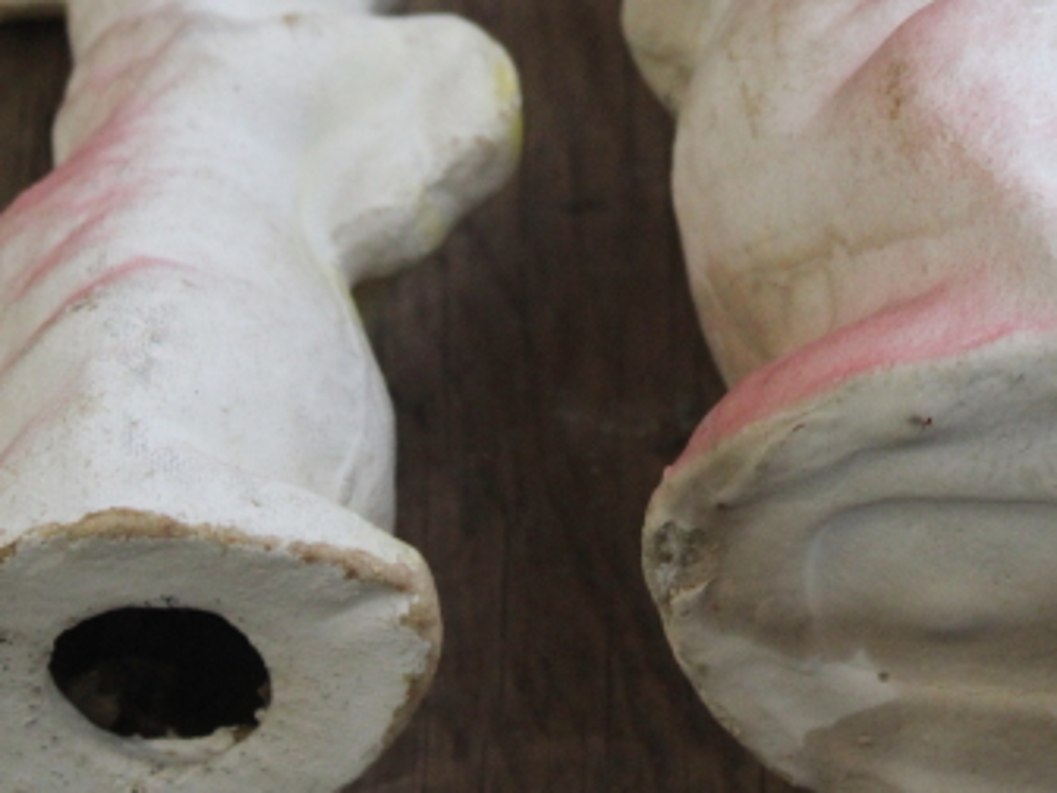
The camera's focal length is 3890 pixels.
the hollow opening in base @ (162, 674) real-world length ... 0.026 m
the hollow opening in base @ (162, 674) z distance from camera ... 0.459 m
